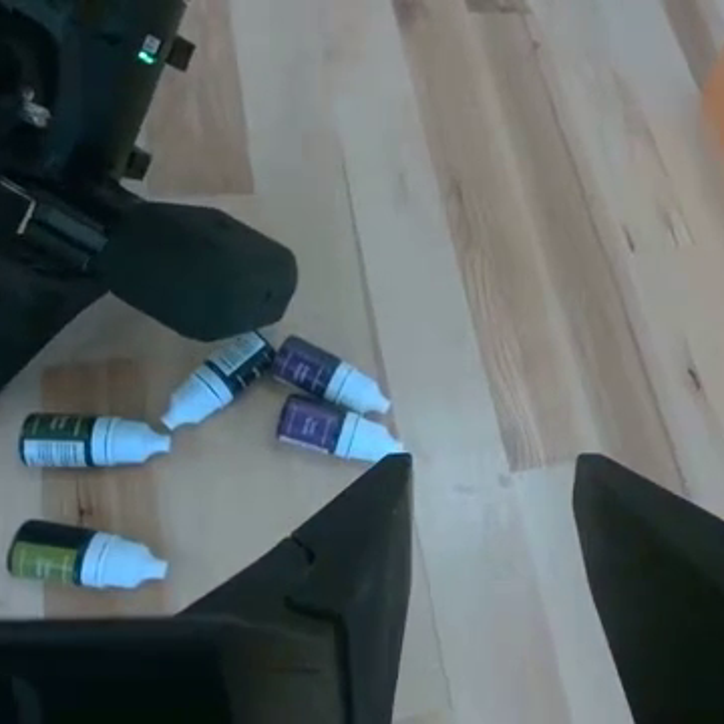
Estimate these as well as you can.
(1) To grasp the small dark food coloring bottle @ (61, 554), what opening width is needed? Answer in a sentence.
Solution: A gripper closing on the small dark food coloring bottle @ (61, 554) needs an opening of about 0.017 meters.
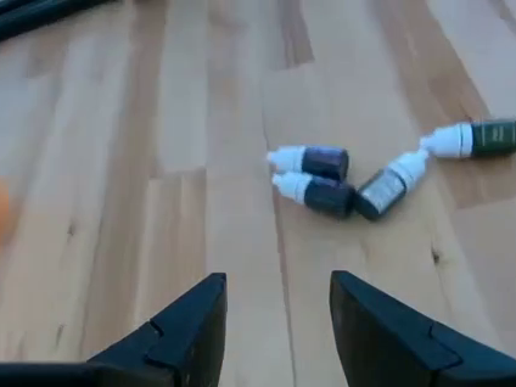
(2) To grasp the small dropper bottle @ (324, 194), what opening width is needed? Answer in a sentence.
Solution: A gripper closing on the small dropper bottle @ (324, 194) needs an opening of about 0.017 meters.
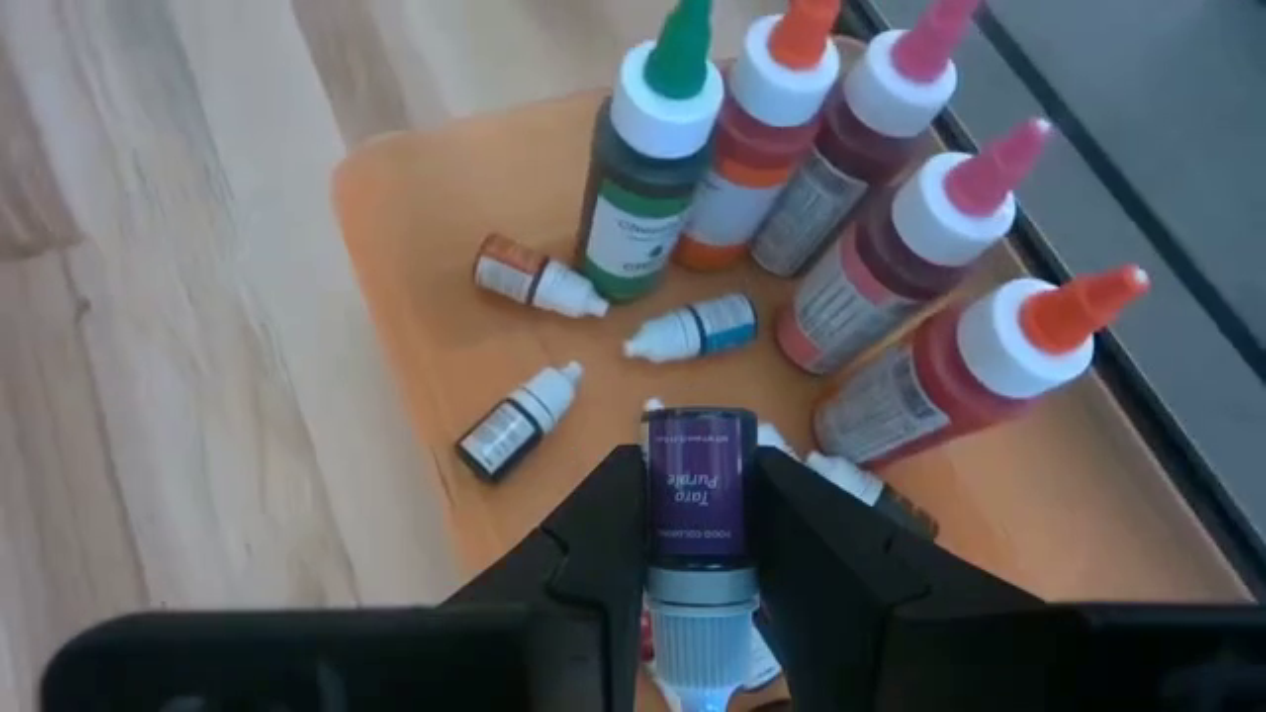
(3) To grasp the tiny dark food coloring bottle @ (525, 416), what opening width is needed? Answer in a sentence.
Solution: A gripper closing on the tiny dark food coloring bottle @ (525, 416) needs an opening of about 0.016 meters.
